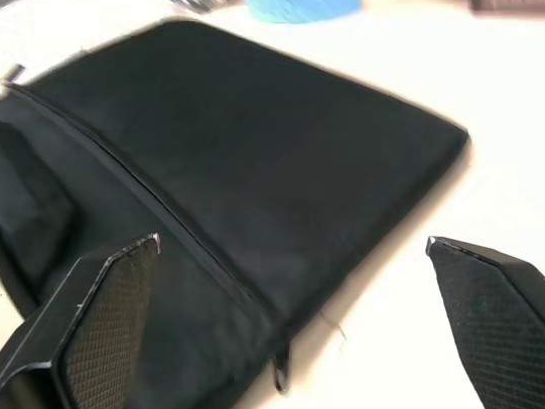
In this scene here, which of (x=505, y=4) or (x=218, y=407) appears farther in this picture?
(x=505, y=4)

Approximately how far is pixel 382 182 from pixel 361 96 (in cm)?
9.4

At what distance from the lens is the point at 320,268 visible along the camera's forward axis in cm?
19.2

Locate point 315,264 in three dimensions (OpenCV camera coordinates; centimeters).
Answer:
(2.1, 3.0, 19.5)

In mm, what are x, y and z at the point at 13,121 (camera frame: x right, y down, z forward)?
(-222, -71, 330)

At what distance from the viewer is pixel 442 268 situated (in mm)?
100

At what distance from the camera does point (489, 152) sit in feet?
0.89

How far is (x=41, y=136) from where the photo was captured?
30.8 cm

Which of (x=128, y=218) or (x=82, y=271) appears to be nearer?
(x=82, y=271)

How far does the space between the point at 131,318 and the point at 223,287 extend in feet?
0.36

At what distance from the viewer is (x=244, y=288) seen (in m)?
0.19

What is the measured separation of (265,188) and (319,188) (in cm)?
3.2

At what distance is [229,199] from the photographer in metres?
0.23

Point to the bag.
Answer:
[239,153]

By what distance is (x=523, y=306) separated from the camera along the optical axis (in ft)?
0.22

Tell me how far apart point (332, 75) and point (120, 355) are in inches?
11.45

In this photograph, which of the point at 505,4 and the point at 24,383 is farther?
the point at 505,4

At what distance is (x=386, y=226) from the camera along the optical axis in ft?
0.71
